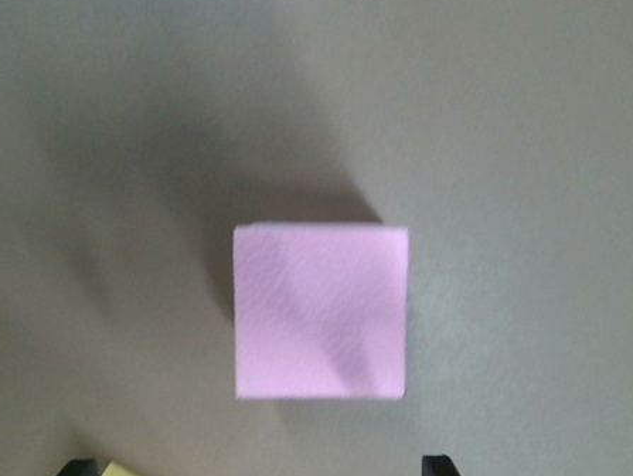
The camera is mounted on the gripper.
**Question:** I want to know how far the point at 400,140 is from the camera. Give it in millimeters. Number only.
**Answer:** 246

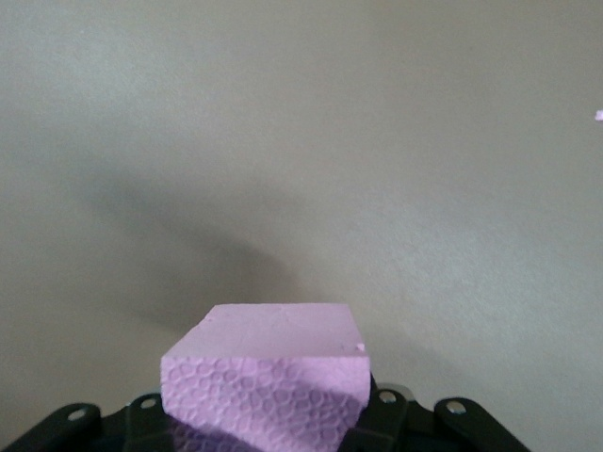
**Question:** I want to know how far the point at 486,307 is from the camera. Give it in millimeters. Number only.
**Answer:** 253

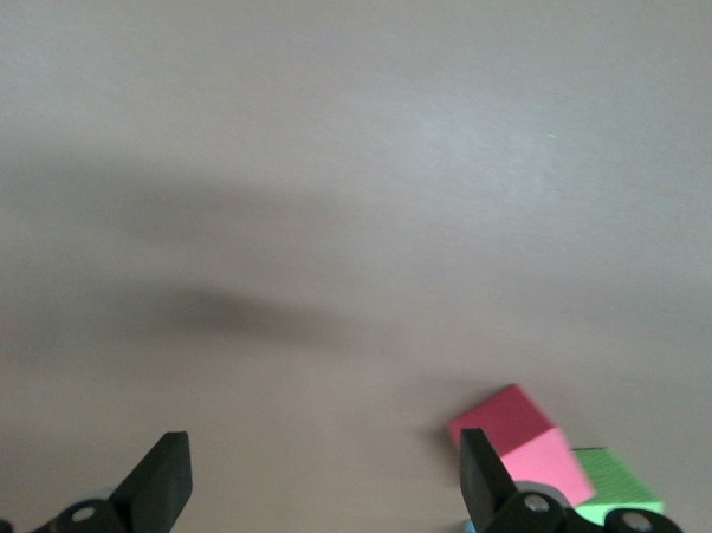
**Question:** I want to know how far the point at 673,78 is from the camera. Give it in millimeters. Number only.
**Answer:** 297

